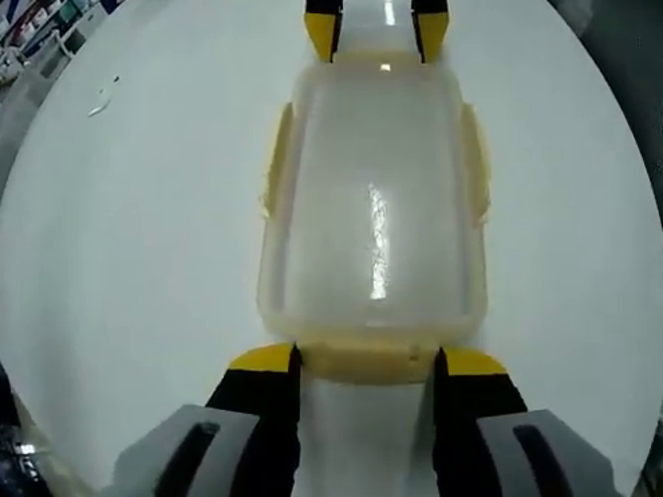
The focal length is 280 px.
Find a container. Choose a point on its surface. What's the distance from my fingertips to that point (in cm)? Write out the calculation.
Where the fingertips would meet: at (364, 324), depth ≈ 12.4 cm
Container: at (371, 280), depth ≈ 13.4 cm
Ahead = object depth - fingertip depth = 13.4 - 12.4 = 1.0 cm
Right of the fingertips ≈ 0.4 cm
Down from the fingertips ≈ -1.9 cm
Total distance = sqrt(ahead^2 + right^2 + down^2) = sqrt(1.0^2 + 0.4^2 + (-1.9)^2) = 2.2 cm
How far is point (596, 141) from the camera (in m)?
0.160
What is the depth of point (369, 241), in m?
0.141
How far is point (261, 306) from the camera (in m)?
0.133
